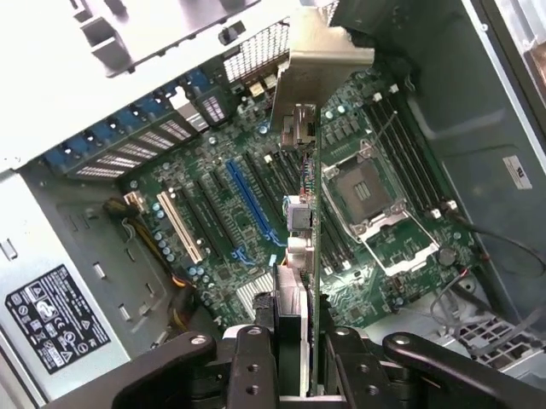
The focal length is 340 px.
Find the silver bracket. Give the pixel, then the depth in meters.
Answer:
[328, 59], 0.095 meters

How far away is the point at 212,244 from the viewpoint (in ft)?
1.231

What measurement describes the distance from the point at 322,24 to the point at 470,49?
0.212m

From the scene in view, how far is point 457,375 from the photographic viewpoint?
8.4 centimetres

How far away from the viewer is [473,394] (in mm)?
80

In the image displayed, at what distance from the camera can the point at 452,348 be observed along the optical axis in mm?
308

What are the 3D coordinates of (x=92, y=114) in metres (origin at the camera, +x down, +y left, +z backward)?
(-0.063, 0.120, -0.223)

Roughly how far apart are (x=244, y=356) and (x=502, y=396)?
0.062m

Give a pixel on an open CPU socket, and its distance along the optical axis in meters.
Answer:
(374, 199), 0.380 meters

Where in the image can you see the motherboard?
(206, 214)

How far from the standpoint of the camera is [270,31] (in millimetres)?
267

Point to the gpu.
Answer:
(307, 242)

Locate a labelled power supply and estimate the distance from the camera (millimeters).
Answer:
(55, 319), 234 millimeters

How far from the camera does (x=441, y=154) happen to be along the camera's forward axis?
369mm

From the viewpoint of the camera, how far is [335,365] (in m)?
0.091

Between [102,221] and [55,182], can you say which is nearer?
[55,182]

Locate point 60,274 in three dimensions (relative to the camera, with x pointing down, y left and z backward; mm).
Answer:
(46, 148, -233)

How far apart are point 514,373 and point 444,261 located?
0.122 m

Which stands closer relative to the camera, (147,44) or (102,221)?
(102,221)

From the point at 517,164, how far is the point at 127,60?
0.404 meters

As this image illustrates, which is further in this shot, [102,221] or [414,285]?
[414,285]

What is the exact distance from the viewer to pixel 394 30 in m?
0.329
